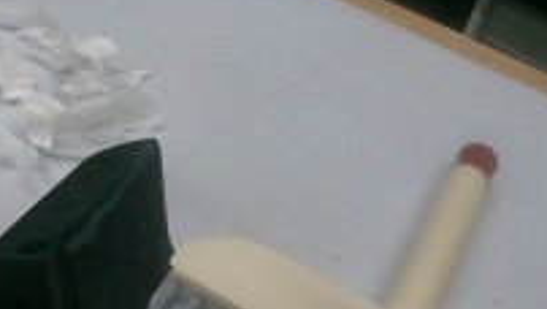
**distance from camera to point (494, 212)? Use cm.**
29.5 centimeters

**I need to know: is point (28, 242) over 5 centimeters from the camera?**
yes

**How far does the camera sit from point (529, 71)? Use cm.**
50.7 centimeters

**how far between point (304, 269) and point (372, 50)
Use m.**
0.232 meters

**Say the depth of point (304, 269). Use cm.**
22.8 centimeters

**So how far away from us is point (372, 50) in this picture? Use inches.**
16.5 inches

